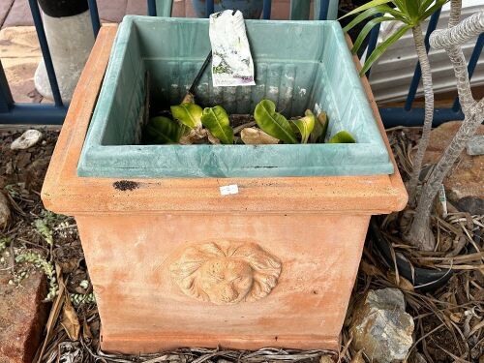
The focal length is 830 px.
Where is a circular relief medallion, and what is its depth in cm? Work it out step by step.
Position in the image: (226, 272)
Endpoints: (169, 270), (280, 272)
Apparent span = √((280 - 169)² + (272 - 270)²) = 111 px
True span ≈ 14.7 cm
Distance from the camera = focal length × true span / apparent span = 830 × 14.7 / 111 = 109.9 cm
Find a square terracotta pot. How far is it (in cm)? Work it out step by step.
Position in the image: (213, 245)
Endpoints: (47, 207), (352, 277)
Apparent span = √((352 - 47)² + (277 - 207)²) = 313 px
True span ≈ 41.2 cm
Distance from the camera = focal length × true span / apparent span = 830 × 41.2 / 313 = 109.3 cm
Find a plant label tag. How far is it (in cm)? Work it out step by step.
Position in the image: (230, 50)
Endpoints: (225, 11), (235, 85)
Apparent span = √((235 - 225)² + (85 - 11)²) = 75 px
True span ≈ 11.0 cm
Distance from the camera = focal length × true span / apparent span = 830 × 11.0 / 75 = 121.7 cm
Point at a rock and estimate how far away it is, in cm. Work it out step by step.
Position in the image: (26, 139)
Endpoints: (11, 148), (41, 133)
Apparent span = √((41 - 11)² + (148 - 133)²) = 34 px
True span ≈ 6.3 cm
Distance from the camera = focal length × true span / apparent span = 830 × 6.3 / 34 = 153.8 cm
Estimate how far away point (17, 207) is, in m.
1.449
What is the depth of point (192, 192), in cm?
99.6
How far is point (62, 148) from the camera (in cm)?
104.6
